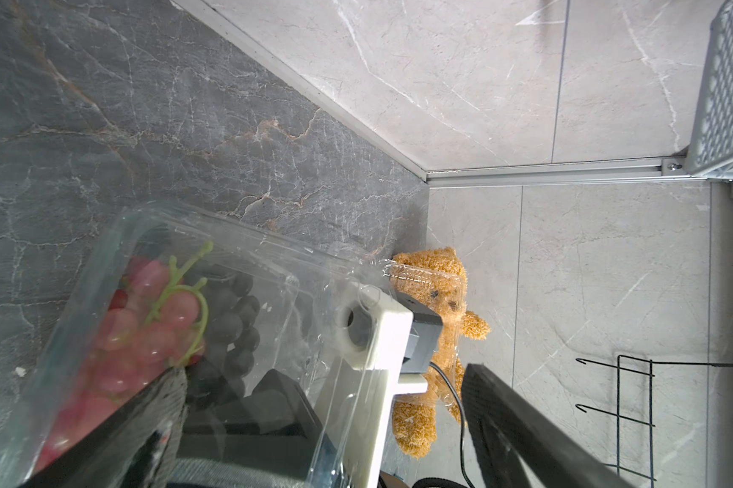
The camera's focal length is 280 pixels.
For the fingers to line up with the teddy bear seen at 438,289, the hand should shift 18.3 centimeters to the right.
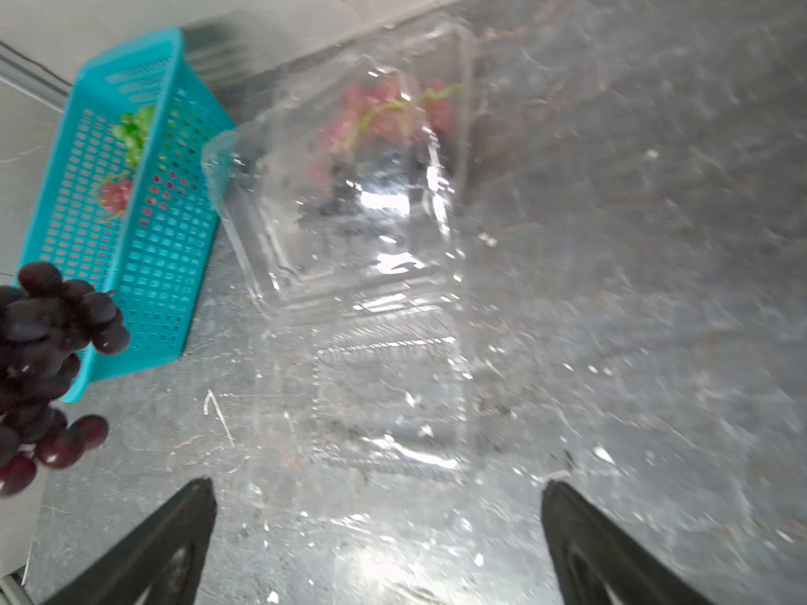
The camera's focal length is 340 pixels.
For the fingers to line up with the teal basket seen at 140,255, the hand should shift 23.7 centimeters to the left.
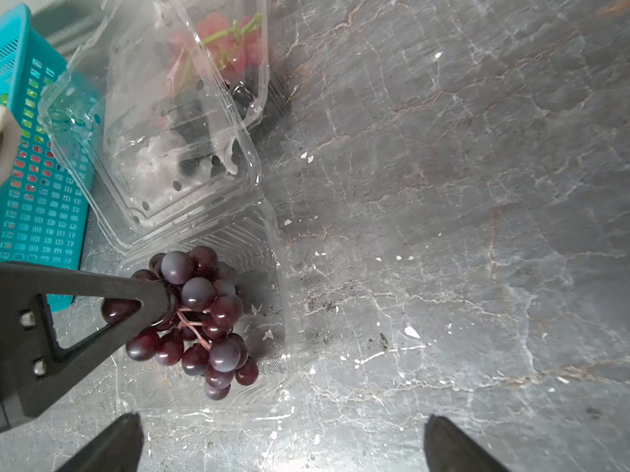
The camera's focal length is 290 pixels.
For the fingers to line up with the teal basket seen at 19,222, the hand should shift 29.7 centimeters to the left.
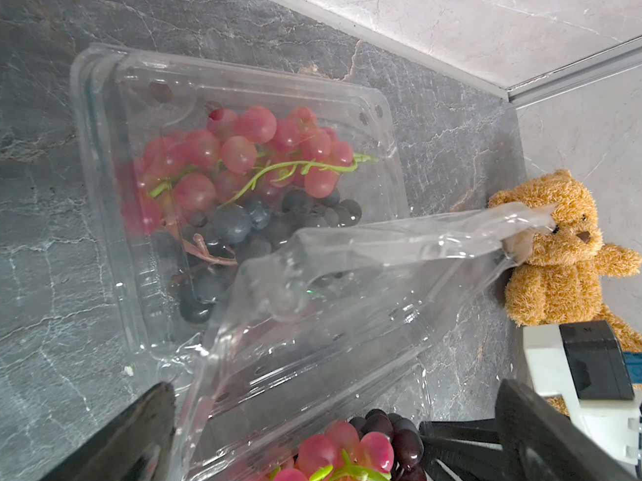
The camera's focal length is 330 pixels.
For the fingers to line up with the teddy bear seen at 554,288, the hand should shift 28.8 centimeters to the right.
